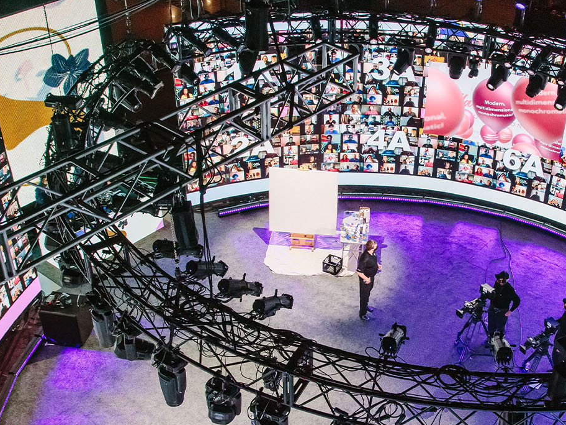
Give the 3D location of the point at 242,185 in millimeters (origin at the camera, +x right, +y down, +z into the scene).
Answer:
(-797, -541, 15601)

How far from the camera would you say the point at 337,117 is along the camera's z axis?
49.4 ft

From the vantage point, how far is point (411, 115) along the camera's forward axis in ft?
48.8

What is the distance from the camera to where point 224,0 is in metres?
14.1

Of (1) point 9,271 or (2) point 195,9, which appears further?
(2) point 195,9

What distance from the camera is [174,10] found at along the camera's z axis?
1333cm

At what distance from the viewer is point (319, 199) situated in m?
13.7

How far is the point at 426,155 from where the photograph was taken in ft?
49.9

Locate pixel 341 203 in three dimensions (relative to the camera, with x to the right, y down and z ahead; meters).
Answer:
(1.19, -0.18, 15.57)

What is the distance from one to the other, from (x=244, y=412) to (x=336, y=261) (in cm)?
360

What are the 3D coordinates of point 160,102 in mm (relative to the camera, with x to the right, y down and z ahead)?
(-2160, -1949, 13999)

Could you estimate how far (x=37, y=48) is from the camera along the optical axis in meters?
11.6

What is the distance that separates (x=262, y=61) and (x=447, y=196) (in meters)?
4.61

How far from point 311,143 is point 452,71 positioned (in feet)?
11.4

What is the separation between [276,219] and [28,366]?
471 centimetres

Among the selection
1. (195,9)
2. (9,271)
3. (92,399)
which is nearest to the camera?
(9,271)

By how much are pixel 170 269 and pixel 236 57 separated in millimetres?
4007

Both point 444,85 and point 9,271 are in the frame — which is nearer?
point 9,271

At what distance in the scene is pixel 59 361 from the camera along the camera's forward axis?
12063mm

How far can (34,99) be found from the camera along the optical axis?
1186 cm

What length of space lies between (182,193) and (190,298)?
1255 millimetres

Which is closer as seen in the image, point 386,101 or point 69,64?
point 69,64

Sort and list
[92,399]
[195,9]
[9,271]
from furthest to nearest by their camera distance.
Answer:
[195,9]
[92,399]
[9,271]
